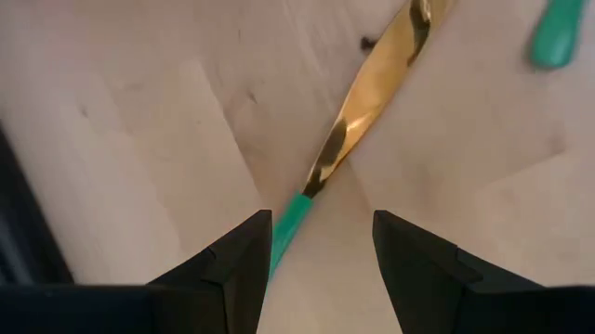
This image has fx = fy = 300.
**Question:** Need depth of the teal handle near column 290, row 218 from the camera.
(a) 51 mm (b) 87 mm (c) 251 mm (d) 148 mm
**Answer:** d

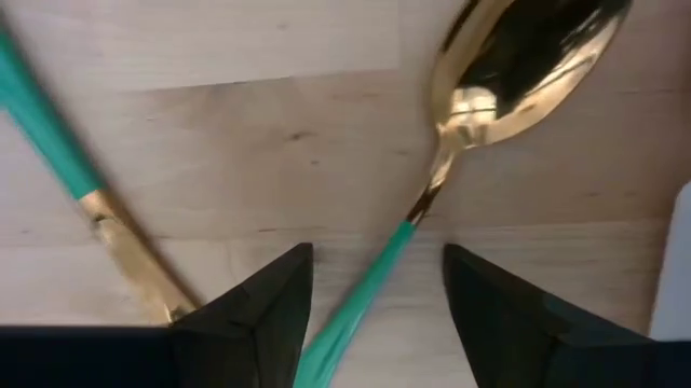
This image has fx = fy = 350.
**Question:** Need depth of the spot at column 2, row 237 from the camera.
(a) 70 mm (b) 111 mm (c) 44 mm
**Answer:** b

